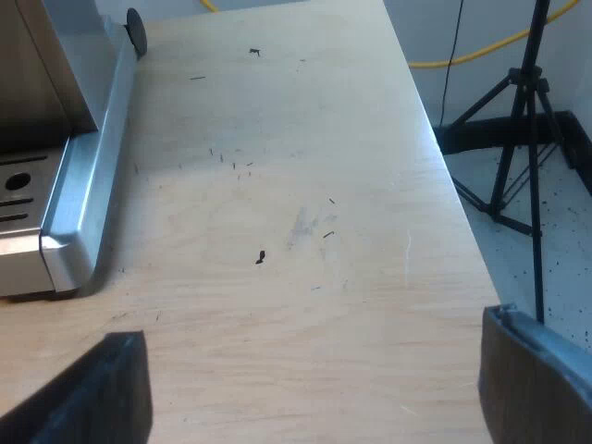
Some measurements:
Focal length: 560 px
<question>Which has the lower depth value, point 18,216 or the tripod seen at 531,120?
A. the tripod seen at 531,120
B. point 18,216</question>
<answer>B</answer>
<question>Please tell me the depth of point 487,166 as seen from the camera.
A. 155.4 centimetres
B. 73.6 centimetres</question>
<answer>A</answer>
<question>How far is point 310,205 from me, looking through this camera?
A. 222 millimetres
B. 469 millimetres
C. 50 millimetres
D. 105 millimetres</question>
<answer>B</answer>
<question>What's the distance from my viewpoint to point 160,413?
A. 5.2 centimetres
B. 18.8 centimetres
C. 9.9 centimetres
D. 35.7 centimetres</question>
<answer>D</answer>
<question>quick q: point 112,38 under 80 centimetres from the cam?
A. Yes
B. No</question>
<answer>A</answer>
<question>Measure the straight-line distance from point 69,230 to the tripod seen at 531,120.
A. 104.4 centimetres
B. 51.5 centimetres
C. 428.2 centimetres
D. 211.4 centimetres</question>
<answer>A</answer>
